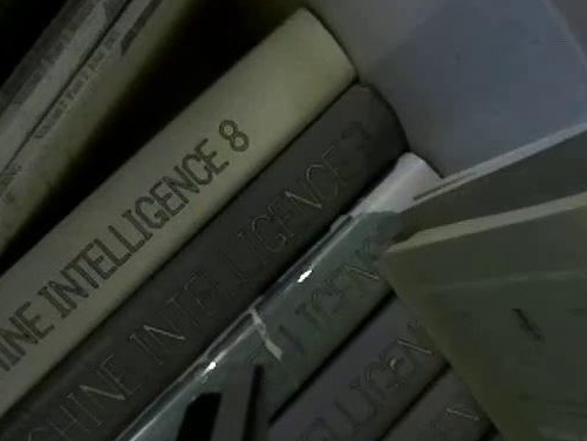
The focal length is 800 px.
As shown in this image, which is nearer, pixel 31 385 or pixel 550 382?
pixel 550 382

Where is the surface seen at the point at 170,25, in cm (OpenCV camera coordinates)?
(-5.7, -9.0, 38.6)

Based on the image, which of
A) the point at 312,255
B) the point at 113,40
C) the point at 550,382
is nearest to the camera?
the point at 550,382

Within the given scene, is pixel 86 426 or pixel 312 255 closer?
pixel 86 426

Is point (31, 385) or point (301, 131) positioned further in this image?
point (301, 131)

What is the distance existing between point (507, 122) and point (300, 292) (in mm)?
115

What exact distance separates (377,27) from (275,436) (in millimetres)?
180

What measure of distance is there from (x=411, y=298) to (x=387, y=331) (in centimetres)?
1.9

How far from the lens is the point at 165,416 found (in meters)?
0.337

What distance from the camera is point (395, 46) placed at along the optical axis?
0.341m

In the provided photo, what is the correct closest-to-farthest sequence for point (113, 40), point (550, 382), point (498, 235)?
point (498, 235)
point (550, 382)
point (113, 40)

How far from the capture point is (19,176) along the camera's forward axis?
313mm

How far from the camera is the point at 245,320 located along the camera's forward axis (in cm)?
35.1

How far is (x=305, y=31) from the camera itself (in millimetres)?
375

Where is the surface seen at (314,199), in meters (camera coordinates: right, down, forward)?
(0.010, -0.009, 0.365)

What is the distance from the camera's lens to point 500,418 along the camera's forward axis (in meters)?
0.360

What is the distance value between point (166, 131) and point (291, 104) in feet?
0.187

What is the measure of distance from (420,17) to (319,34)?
7.3 cm

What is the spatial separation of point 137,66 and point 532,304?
20.9cm

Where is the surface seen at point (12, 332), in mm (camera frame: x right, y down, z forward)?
(-115, 46, 332)

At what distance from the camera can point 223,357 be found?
0.345m

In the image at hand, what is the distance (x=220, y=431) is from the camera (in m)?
0.127

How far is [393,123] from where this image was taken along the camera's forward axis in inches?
14.81
